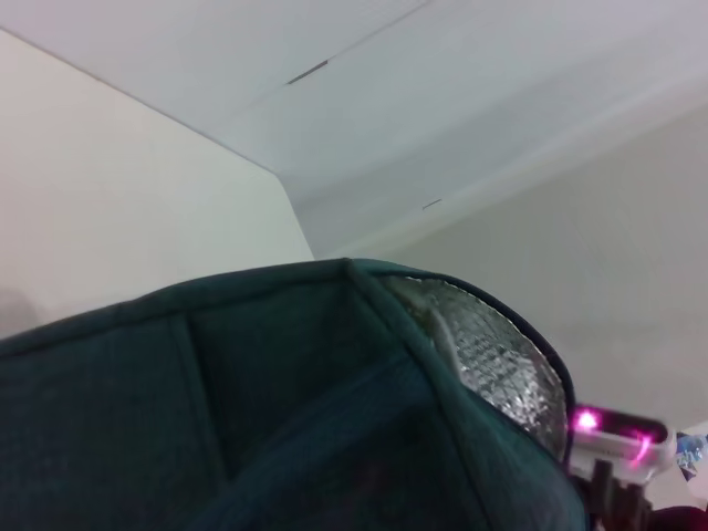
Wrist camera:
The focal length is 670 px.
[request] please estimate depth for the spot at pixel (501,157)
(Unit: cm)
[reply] 116.0 centimetres.
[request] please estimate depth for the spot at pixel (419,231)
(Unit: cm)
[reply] 146.3 centimetres.
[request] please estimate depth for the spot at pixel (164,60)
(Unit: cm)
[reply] 51.6 centimetres.
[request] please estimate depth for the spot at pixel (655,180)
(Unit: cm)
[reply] 145.6 centimetres.
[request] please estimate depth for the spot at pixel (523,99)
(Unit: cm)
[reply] 91.2 centimetres.
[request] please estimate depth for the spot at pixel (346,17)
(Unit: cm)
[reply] 55.8 centimetres.
